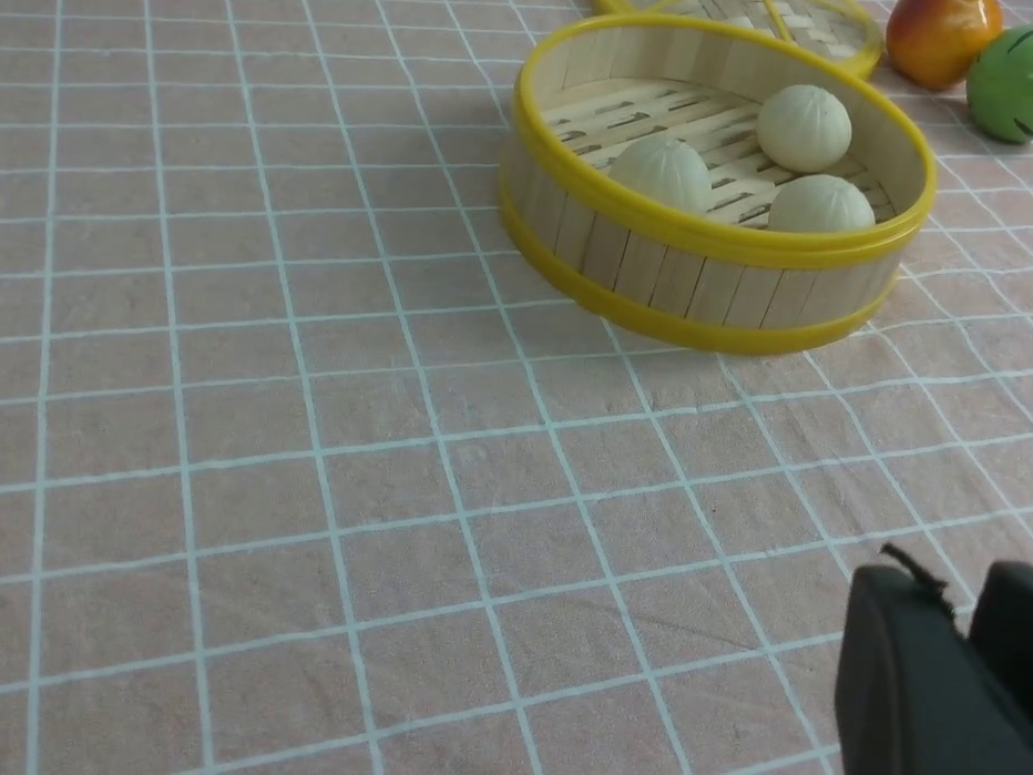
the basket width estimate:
201 millimetres.
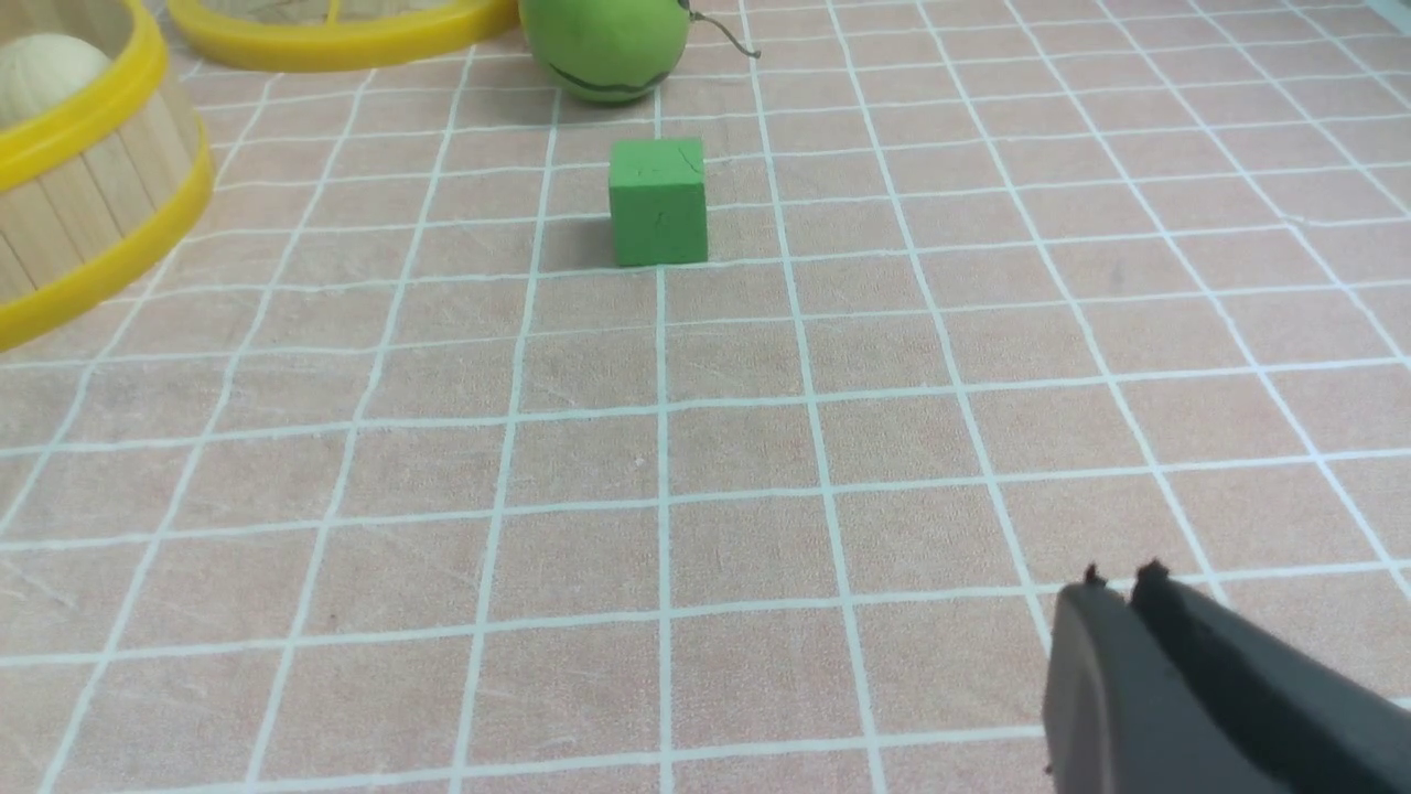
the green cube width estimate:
36 millimetres.
